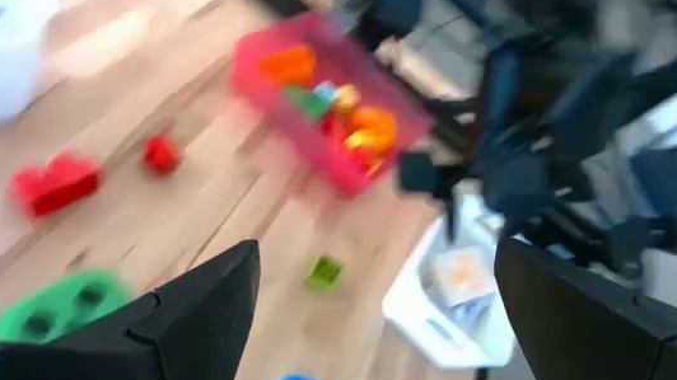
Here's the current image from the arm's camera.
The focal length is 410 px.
**Question:** Please tell me the depth of the spot at 246,168 as seen from the camera. (in millimetres) A rough figure will do.
**Answer:** around 505 mm

**Question:** Depth of the spot at 205,215 from the viewer in millimetres? A rough figure will do.
**Answer:** around 451 mm

**Question:** I want to know how far the spot at 353,322 is from the camera. (in millimetres) A rough figure will do.
**Answer:** around 473 mm

**Question:** For the spot at 64,285 and the spot at 84,64, which is farther from the camera?
**Answer:** the spot at 84,64

**Question:** From the camera, how far is the spot at 173,163 in millimetres? A rough figure will do.
**Answer:** around 437 mm

**Question:** The spot at 125,69 — depth in millimetres? A rough figure will do.
**Answer:** around 492 mm

